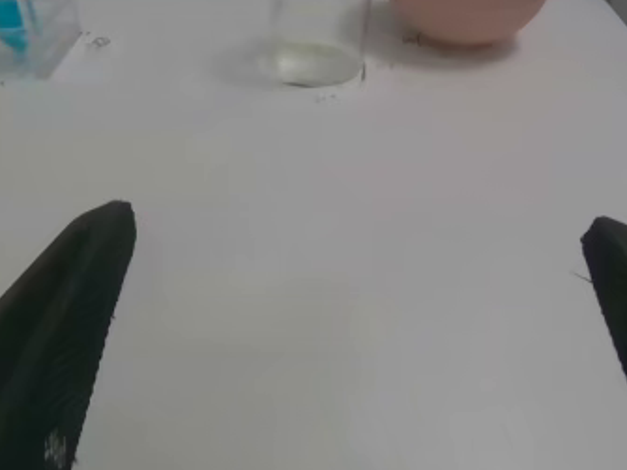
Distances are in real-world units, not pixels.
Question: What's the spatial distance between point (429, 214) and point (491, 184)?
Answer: 2.1 in

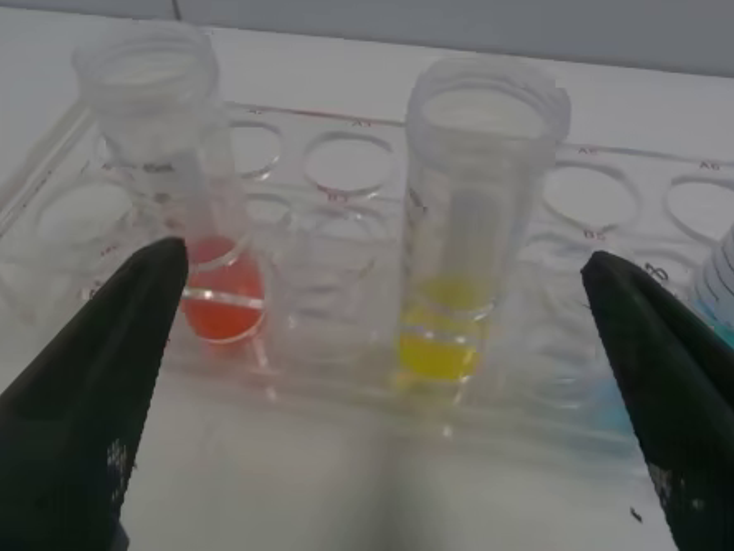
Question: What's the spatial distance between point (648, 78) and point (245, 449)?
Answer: 12.3 in

